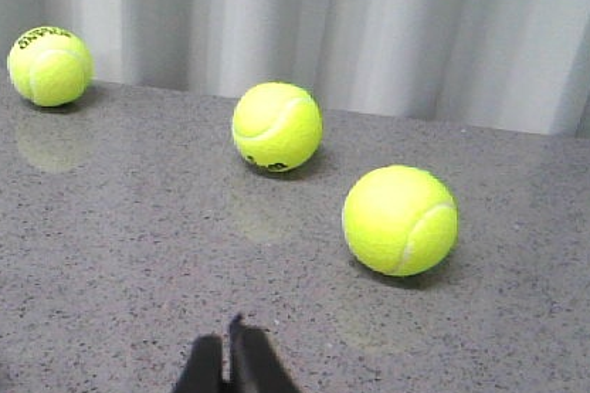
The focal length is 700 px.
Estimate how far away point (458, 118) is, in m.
0.67
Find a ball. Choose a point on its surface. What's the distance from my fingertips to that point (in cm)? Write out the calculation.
Where the fingertips would meet: pixel (236, 383), depth ≈ 11.7 cm
Ball: pixel (400, 222), depth ≈ 39.5 cm
Forward = object depth − fingertip depth = 39.5 − 11.7 = 27.8 cm
Right of the fingertips ≈ 10.0 cm
Down from the fingertips ≈ -1.5 cm
Total distance = √(forward² + right² + down²) = √(27.8² + 10.0² + (-1.5)²) = 29.6 cm
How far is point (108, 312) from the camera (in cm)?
38.4
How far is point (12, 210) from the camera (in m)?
0.46
